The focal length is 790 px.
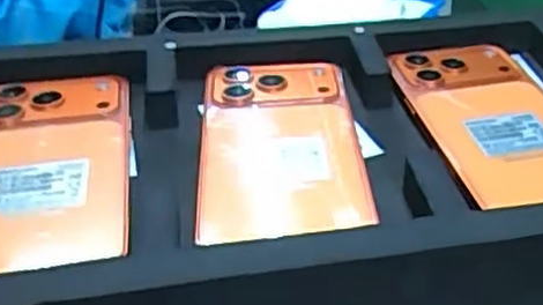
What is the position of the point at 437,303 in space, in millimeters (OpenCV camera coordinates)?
(66, 60, 309)

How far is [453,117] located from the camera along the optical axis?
40.7 centimetres

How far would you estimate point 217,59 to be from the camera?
461 millimetres

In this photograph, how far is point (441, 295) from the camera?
0.31 metres

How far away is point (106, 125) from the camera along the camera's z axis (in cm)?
41.0

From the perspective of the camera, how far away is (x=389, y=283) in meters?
0.30

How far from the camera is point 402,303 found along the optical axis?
307mm

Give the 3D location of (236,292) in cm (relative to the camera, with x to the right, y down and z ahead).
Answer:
(-1.2, 5.1, 29.3)

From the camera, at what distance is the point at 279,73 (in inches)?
17.84

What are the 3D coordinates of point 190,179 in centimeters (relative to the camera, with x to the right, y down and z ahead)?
(-3.8, 1.3, 39.0)

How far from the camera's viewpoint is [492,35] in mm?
472

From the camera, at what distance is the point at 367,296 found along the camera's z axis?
30.3 centimetres
